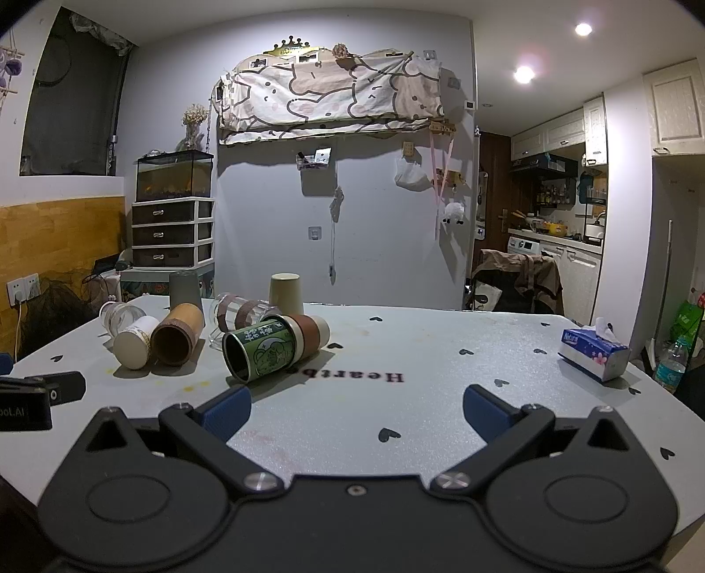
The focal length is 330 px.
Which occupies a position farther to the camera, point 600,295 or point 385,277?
point 600,295

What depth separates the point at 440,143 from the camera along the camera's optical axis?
123.6 centimetres

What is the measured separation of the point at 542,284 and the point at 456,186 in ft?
1.960

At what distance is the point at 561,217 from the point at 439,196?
2354 millimetres

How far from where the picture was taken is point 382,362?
525mm

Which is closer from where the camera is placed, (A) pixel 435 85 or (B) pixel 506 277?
(A) pixel 435 85

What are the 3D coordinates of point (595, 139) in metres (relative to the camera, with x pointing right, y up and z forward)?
(1.632, 1.152, 1.619)

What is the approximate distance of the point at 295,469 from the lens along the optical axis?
0.288m

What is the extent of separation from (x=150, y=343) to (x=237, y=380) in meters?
0.162

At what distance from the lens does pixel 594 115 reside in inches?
61.24

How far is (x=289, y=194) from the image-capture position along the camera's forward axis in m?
1.336

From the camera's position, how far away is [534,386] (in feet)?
1.468

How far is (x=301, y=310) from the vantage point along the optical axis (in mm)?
640

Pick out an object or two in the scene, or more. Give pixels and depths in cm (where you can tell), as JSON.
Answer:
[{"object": "banded clear glass", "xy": [238, 315]}, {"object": "wooden cup", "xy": [176, 337], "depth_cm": 49.1}, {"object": "green metal cup", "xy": [259, 351], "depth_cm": 42.0}, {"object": "tissue box", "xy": [593, 355], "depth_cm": 45.3}, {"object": "white cup", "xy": [135, 344], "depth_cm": 41.9}, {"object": "beige cup", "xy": [285, 292], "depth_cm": 61.0}]

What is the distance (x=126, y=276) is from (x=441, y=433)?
136.6 centimetres

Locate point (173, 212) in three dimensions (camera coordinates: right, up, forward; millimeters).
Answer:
(-757, 382, 1142)

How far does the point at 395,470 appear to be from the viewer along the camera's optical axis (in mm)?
296

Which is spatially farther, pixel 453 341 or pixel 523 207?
pixel 523 207
